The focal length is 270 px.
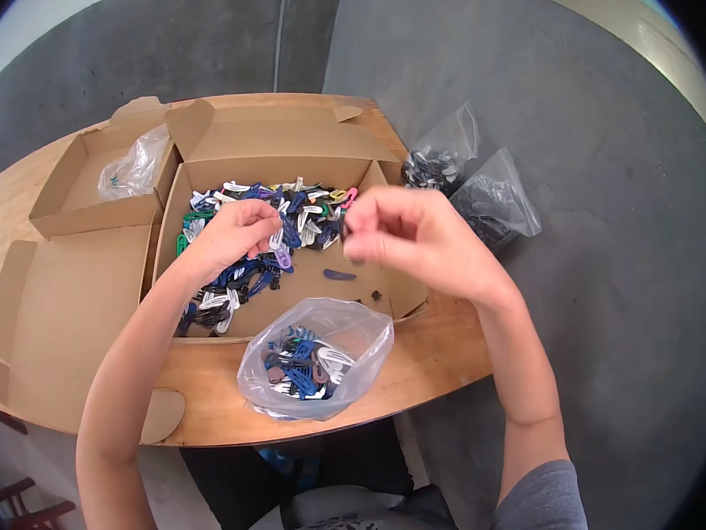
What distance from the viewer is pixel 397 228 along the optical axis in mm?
212

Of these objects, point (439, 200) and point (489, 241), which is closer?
point (439, 200)

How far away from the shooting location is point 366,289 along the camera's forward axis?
39.5 centimetres

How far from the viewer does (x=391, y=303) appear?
15.62 inches

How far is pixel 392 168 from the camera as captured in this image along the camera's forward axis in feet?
1.87

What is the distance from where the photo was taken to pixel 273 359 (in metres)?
0.25

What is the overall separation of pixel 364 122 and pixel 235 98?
372 mm

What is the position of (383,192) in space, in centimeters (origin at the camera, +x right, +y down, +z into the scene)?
(2.1, -4.9, 17.8)

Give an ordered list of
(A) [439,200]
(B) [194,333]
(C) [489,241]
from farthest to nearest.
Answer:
1. (C) [489,241]
2. (B) [194,333]
3. (A) [439,200]

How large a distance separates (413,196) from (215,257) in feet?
0.60

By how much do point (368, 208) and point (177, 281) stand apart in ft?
0.60

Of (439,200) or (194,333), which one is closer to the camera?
(439,200)

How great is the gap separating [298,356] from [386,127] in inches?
24.93

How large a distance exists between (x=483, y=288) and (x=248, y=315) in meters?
0.28

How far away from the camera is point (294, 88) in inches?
43.43

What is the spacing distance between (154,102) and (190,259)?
498 mm

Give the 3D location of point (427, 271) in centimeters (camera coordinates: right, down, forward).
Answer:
(4.9, 0.4, 17.5)

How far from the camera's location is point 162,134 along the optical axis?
1.149 ft

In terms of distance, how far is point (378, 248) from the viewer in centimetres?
18.3

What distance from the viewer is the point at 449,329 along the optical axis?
15.48 inches

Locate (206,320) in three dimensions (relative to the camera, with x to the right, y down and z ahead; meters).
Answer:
(-0.190, 0.072, 0.312)

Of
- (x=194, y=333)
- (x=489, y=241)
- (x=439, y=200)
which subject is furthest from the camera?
(x=489, y=241)
